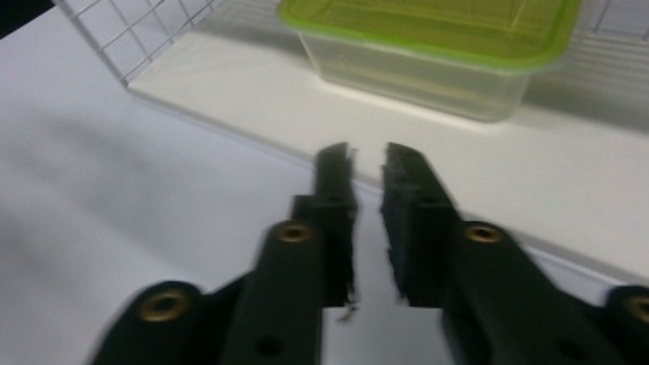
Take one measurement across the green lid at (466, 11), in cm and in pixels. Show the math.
Actual size ≈ 15.0 cm
Edges: (279, 11), (577, 11)
Apparent size = 577 − 279 = 298 px
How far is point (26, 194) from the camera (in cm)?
24.8
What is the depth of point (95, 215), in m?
0.228
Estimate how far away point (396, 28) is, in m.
0.250
